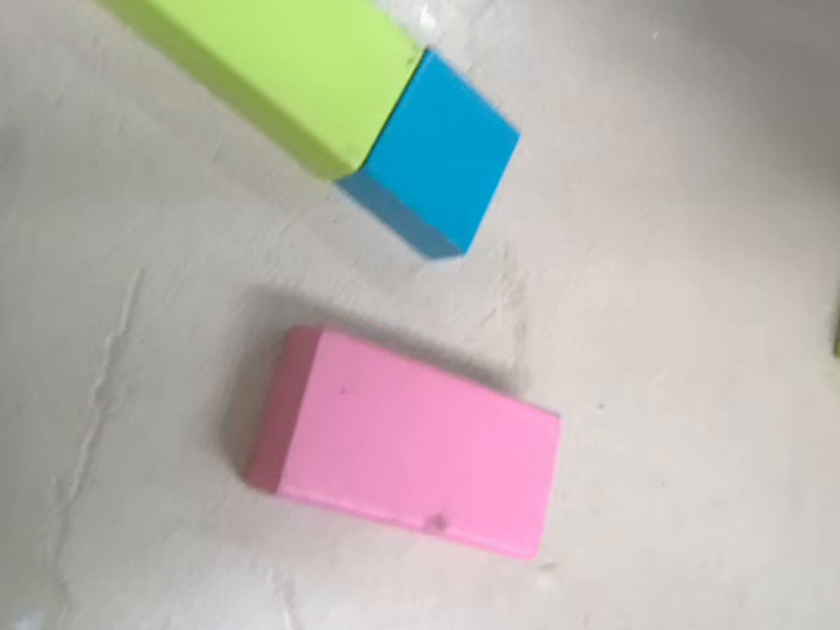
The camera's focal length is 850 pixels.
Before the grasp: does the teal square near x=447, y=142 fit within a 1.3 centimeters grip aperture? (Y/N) N
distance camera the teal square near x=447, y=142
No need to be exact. About 0.17 meters
